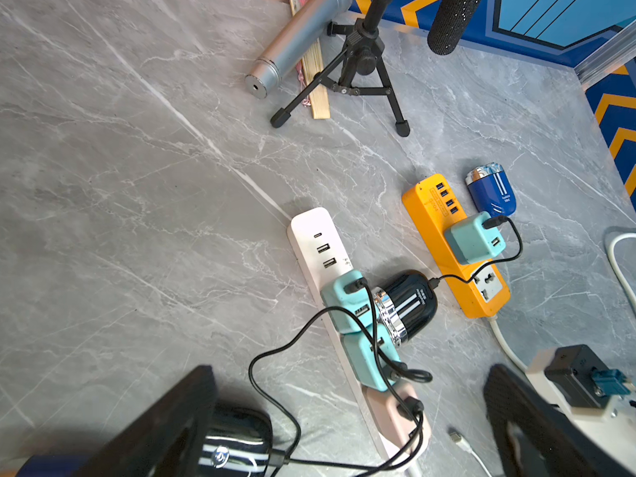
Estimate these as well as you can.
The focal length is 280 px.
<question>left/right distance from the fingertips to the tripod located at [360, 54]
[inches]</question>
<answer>Right by 0.3 inches.</answer>
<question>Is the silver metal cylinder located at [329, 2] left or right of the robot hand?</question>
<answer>Left.</answer>
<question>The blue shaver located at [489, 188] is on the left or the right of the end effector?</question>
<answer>Right.</answer>
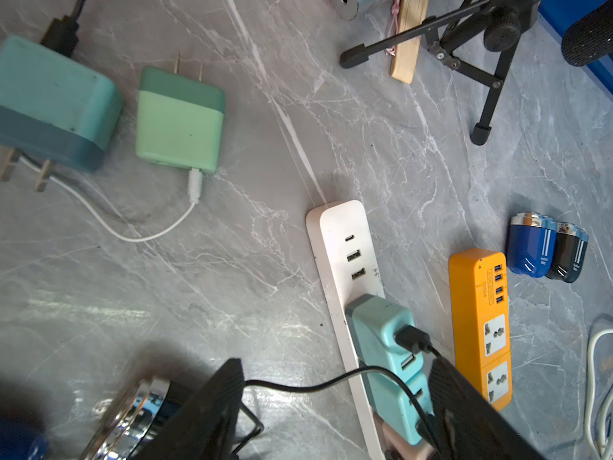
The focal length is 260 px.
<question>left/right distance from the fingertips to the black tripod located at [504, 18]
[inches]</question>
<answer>Right by 4.4 inches.</answer>
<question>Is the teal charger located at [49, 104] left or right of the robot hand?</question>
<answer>Left.</answer>
